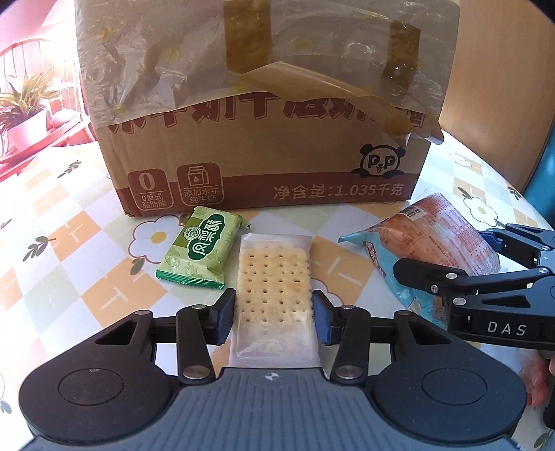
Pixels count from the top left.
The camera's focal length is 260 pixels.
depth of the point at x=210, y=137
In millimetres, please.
179 millimetres
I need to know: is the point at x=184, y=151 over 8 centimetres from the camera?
yes
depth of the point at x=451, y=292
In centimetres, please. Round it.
11 centimetres
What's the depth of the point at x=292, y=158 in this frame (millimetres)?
201 millimetres
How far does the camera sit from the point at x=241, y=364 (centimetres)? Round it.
12 centimetres
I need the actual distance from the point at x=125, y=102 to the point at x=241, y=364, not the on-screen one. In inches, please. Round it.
7 inches
